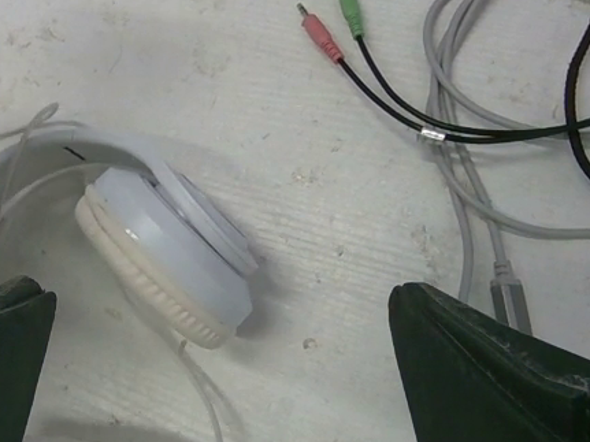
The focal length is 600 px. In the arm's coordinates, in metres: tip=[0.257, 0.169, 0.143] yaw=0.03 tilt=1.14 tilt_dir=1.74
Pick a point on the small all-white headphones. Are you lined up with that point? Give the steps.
Small all-white headphones: pixel (171, 245)
Spot straight below the gripper: (309, 325)
Gap right in the picture: about -0.043 m
Gap up in the picture: about 0.028 m
Picture right, in the arm's axes = (cos(yaw), sin(yaw)) = (cos(0.03), sin(0.03)) = (1.000, 0.030)
Picture up, in the arm's axes = (-sin(yaw), cos(yaw)) = (-0.030, 1.000)
Move = gap right * picture right + gap up * picture up = -0.043 * (1.000, 0.030) + 0.028 * (-0.030, 1.000) = (-0.044, 0.027) m
Target = tip + move = (0.257, 0.169) + (-0.044, 0.027) = (0.213, 0.196) m
Distance to move = sqrt((-0.044)^2 + 0.027^2) = 0.052 m
Lined up (within 0.02 m)? 0.052 >= 0.02, so no
